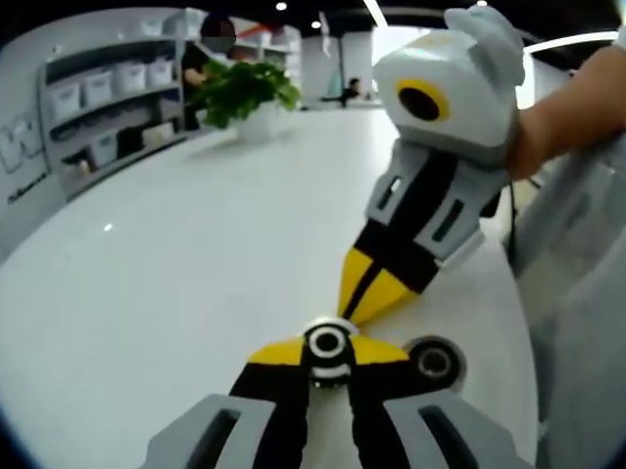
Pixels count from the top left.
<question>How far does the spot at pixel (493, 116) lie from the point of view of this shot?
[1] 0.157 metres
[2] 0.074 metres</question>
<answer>2</answer>
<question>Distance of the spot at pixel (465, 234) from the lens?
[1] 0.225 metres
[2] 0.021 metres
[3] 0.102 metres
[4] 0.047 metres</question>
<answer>3</answer>
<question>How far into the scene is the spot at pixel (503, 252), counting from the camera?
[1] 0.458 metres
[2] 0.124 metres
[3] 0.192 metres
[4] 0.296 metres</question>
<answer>3</answer>
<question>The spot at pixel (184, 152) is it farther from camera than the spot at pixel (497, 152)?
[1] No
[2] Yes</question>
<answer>2</answer>
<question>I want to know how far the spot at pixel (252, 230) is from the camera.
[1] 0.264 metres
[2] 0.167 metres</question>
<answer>1</answer>
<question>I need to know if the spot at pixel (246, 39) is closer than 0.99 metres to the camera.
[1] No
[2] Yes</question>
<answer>1</answer>
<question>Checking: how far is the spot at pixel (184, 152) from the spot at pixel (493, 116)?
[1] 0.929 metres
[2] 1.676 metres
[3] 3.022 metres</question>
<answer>1</answer>
